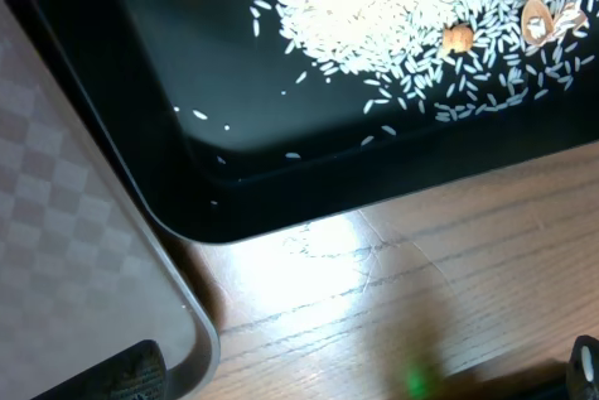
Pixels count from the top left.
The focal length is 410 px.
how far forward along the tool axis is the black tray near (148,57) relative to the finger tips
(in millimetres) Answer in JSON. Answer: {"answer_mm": 104}
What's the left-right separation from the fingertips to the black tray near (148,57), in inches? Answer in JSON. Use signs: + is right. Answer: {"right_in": -3.3}
